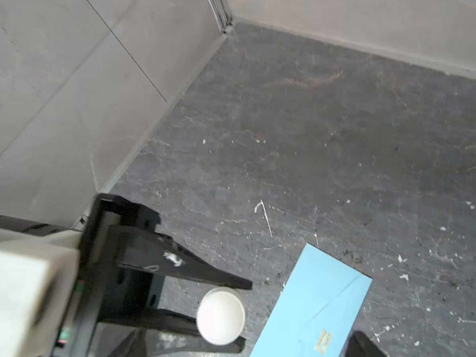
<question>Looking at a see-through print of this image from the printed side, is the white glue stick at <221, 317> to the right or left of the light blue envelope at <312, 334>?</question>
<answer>left</answer>
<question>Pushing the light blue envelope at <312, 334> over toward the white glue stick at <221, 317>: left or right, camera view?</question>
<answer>left</answer>
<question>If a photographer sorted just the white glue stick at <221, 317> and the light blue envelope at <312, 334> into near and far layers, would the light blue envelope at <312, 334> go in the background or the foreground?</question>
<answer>the background</answer>
